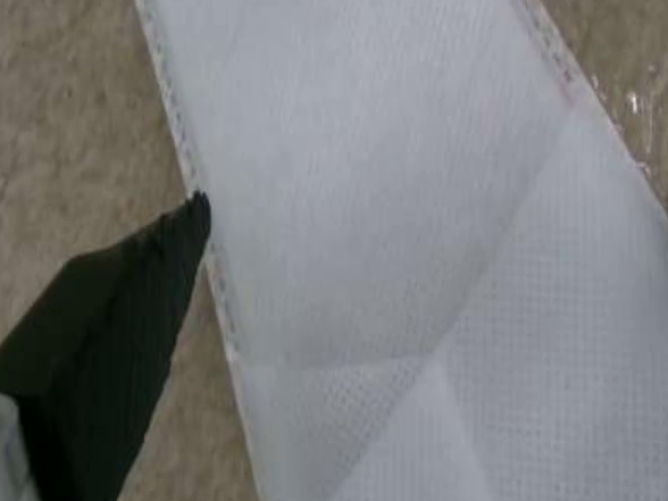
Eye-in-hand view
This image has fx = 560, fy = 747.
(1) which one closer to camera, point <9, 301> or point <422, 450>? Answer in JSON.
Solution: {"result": "point <422, 450>"}
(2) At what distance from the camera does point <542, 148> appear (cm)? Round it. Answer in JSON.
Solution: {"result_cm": 13}
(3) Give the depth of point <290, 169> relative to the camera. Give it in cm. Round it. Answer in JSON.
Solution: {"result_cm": 15}
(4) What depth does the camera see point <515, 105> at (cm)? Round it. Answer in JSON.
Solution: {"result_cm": 13}
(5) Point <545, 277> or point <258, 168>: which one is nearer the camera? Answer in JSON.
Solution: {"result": "point <545, 277>"}
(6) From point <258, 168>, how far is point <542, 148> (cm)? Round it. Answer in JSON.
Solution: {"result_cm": 7}
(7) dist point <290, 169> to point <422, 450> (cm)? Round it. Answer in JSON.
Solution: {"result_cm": 6}
